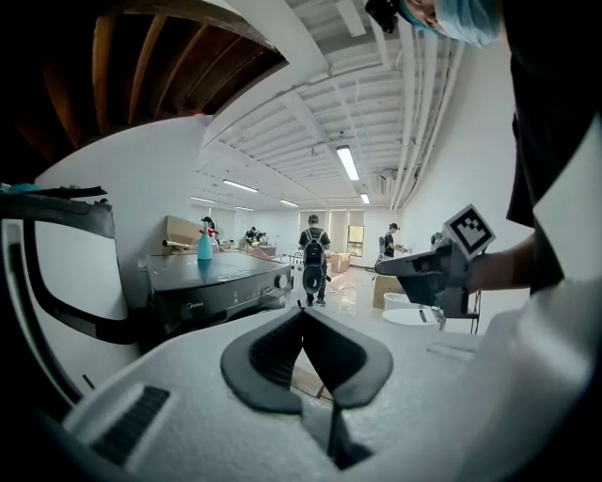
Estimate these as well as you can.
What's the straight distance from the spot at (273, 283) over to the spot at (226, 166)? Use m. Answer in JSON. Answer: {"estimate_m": 3.69}
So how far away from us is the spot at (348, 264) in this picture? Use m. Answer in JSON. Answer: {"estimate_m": 5.35}
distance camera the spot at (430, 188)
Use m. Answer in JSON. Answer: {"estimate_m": 1.98}
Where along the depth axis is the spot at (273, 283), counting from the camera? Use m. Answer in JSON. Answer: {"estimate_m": 0.61}
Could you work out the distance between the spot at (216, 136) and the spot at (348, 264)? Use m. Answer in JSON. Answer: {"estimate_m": 5.45}
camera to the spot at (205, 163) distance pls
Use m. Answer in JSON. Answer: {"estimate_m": 2.89}
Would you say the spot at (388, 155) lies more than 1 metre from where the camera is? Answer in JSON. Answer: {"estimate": true}
